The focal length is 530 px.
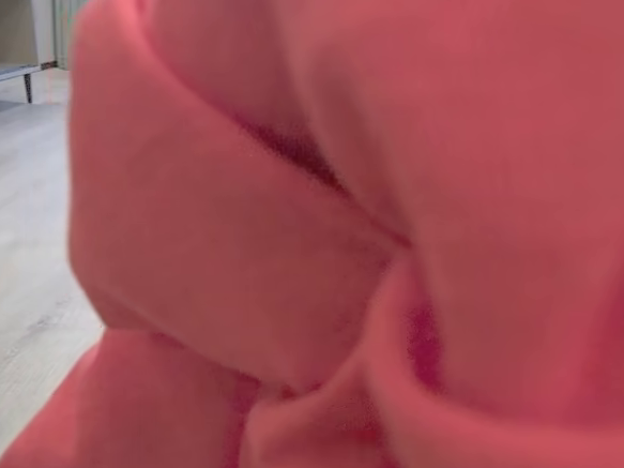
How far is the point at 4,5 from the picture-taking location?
90.46 inches

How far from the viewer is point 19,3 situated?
7.778ft

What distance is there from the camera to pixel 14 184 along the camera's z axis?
164.8 cm

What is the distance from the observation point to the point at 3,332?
100.6 centimetres

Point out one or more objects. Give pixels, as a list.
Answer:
- cloth (547, 223)

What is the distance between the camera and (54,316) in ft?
3.479
